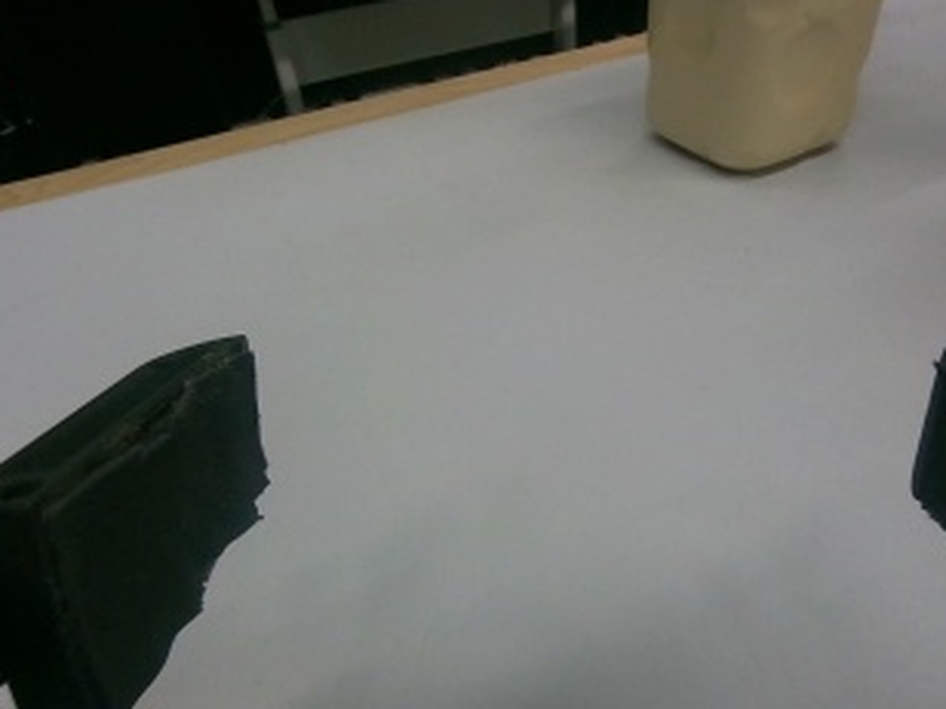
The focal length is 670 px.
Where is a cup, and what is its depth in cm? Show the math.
Position in the image: (766, 65)
Opposite edges: (649, 72), (861, 72)
Size in pixels = 861 − 649 = 212 px
True size ≈ 9.7 cm
Depth = focal length × true size / size in pixels = 670 × 9.7 / 212 = 30.7 cm
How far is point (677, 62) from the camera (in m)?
0.31
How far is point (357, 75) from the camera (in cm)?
167.7
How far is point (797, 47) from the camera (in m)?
0.28
